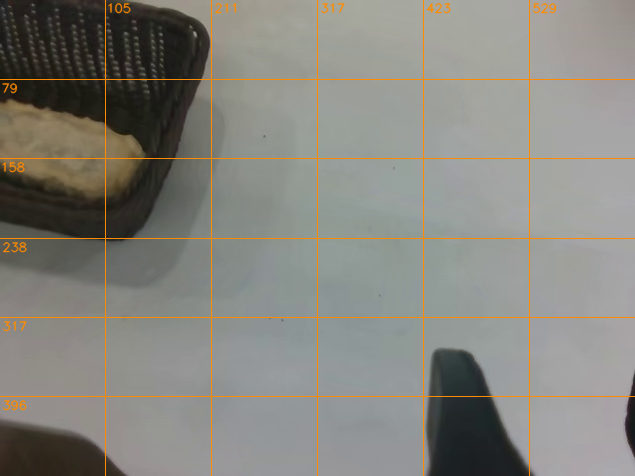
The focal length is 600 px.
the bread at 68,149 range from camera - 45.3 centimetres.
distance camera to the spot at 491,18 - 64.3 centimetres.
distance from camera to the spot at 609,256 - 50.5 centimetres.
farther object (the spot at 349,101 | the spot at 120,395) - The spot at 349,101.
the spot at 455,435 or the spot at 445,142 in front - The spot at 455,435.
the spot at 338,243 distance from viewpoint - 49.7 centimetres.
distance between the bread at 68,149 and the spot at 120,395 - 18.5 centimetres.
